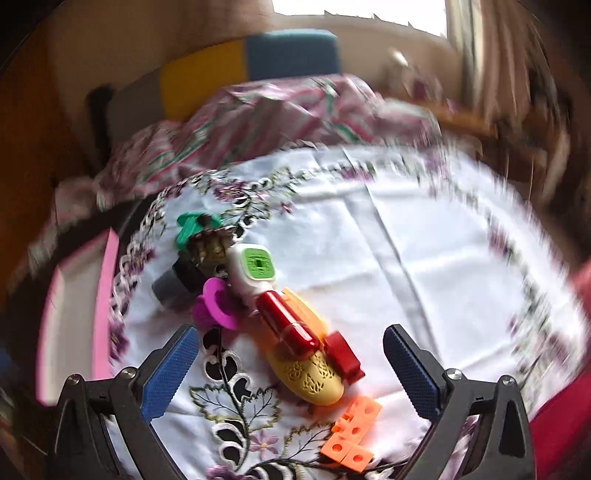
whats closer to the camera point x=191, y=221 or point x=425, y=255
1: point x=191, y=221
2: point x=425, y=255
2
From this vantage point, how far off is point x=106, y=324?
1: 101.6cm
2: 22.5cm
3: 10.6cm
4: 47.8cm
2
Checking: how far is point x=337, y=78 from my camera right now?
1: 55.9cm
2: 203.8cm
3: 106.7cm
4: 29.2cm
1
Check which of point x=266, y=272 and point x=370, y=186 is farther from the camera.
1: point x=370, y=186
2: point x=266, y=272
1
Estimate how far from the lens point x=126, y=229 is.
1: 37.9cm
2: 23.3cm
1
